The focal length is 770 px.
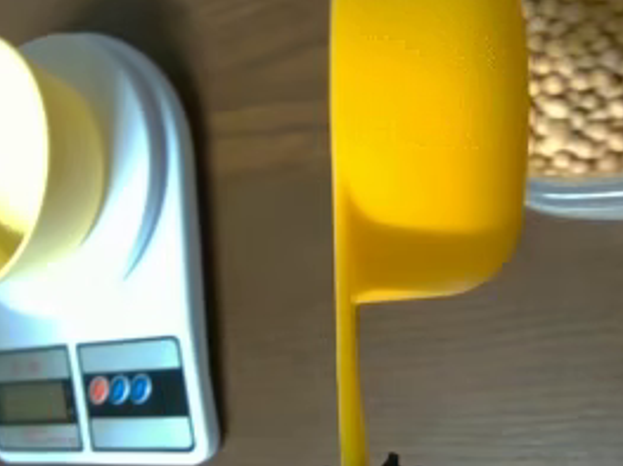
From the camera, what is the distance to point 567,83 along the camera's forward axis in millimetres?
233

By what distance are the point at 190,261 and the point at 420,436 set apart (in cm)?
13.3

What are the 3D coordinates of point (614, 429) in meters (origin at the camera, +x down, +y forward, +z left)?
(0.073, 0.278, -0.113)

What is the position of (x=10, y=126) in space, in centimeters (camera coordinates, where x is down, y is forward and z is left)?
(-5.3, 39.4, 15.0)

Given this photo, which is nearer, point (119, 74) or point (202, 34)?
point (119, 74)

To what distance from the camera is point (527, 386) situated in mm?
296

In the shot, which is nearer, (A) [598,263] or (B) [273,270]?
(A) [598,263]

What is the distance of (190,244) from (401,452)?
0.136m

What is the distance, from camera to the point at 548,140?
231 millimetres

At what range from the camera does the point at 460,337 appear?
312 millimetres

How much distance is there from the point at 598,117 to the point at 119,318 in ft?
0.803

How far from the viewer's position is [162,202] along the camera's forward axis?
0.366m

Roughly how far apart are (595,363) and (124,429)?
22.6cm

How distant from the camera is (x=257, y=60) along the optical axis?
37.4cm

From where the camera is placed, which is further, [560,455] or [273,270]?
[273,270]

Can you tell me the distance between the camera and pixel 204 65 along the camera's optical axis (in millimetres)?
390

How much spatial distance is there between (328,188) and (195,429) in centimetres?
12.8

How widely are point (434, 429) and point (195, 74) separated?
0.210 m

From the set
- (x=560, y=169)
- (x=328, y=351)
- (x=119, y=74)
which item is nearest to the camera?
(x=560, y=169)

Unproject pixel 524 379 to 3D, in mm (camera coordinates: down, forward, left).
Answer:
(58, 297, -84)

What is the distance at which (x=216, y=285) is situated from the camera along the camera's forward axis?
1.234 feet

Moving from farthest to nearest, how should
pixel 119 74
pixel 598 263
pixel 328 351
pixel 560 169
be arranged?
1. pixel 119 74
2. pixel 328 351
3. pixel 598 263
4. pixel 560 169

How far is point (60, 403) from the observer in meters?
0.399
